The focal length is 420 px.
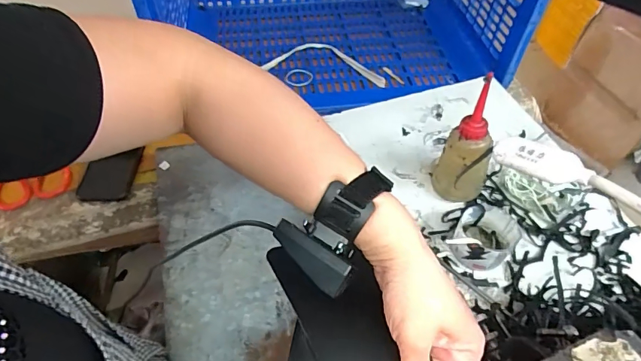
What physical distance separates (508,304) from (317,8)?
0.75 m

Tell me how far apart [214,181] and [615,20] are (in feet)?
5.00

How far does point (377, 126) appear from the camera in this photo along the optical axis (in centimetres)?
67.0

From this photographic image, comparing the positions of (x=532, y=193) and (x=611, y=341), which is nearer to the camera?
(x=611, y=341)

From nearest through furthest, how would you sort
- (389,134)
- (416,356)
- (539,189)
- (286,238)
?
(416,356), (286,238), (539,189), (389,134)

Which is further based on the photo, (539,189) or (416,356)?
(539,189)

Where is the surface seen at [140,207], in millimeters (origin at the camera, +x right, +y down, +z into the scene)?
(-280, 41, 650)

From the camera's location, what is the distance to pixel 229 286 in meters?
0.50

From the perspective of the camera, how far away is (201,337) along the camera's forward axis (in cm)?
46.4

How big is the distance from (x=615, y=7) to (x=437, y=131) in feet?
3.91

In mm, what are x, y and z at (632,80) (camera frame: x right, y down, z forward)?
(1067, -341, 1433)

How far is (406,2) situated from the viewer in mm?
978

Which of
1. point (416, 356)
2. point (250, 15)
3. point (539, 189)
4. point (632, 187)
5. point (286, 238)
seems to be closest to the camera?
point (416, 356)

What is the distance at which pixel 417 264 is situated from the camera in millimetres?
284

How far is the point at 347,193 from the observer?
296mm

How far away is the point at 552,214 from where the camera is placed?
55.8 cm

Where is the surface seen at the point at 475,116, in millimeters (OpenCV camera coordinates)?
(184, -75, 497)

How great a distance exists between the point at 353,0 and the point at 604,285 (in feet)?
2.48

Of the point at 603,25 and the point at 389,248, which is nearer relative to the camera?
the point at 389,248

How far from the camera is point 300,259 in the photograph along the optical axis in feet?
1.07

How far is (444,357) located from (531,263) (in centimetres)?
29.5

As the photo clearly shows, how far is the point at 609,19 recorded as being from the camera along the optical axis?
1.46 meters

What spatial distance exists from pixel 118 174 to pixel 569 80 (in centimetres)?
183.9
